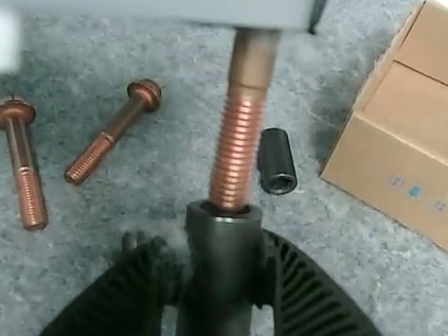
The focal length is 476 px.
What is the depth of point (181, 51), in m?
0.31
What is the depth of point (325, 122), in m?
0.30
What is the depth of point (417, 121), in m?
0.32
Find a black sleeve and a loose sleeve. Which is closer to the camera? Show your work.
Black sleeve: at (216, 304), depth ~ 11.5 cm
Loose sleeve: at (278, 161), depth ~ 25.1 cm
Depths: 11.5 < 25.1
Answer: black sleeve
